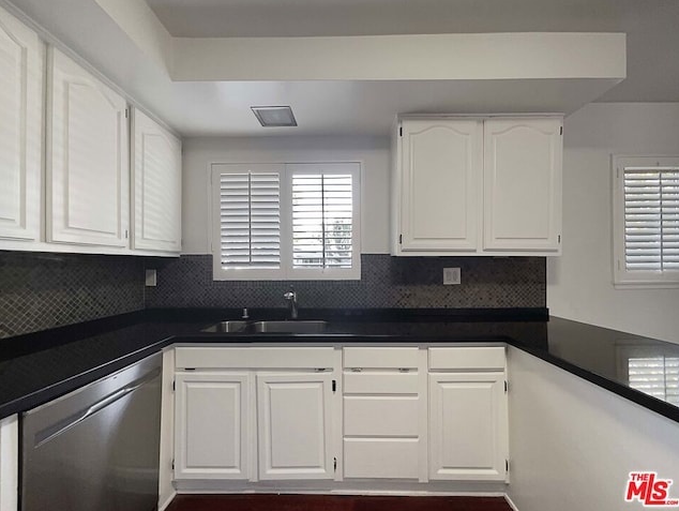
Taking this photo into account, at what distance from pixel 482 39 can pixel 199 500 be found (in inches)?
108

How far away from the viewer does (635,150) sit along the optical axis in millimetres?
2838

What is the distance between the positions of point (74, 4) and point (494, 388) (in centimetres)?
244

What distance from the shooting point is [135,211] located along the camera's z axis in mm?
2173

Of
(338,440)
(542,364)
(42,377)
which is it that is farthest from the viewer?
(338,440)

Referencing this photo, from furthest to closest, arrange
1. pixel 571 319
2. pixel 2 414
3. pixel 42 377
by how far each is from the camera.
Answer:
pixel 571 319 → pixel 42 377 → pixel 2 414

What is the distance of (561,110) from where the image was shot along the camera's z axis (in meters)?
2.39

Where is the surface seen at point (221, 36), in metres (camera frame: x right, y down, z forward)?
(-0.56, -1.04, 1.94)

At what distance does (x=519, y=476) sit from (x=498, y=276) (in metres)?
1.24

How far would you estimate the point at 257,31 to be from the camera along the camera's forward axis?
1.91 m

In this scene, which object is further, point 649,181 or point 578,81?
point 649,181

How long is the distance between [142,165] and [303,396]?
1540 millimetres

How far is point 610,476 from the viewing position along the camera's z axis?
1.28 m

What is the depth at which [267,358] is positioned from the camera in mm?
2167

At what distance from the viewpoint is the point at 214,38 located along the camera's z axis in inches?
76.5

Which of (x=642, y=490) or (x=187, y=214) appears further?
(x=187, y=214)

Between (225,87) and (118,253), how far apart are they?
1.00 m

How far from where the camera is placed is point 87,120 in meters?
1.76

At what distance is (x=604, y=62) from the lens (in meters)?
1.93

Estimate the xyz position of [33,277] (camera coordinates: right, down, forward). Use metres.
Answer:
(-1.44, 0.11, 1.92)

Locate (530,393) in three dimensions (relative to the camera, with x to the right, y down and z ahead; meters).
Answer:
(0.89, 0.64, 1.89)

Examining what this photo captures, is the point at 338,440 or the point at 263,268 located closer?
the point at 338,440

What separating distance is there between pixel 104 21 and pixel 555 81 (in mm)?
1978
